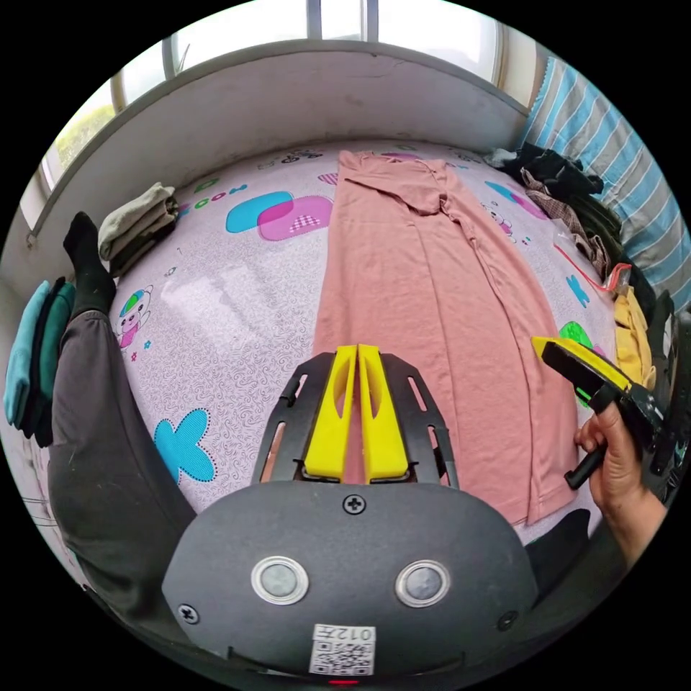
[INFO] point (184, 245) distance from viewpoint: 9.9 in
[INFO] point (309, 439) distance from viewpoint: 2.7 in
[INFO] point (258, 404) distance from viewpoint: 6.2 in
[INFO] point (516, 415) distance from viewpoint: 5.6 in
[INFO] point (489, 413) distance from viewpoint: 5.7 in
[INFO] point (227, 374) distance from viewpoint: 6.6 in
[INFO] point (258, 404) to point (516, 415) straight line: 9.2 in
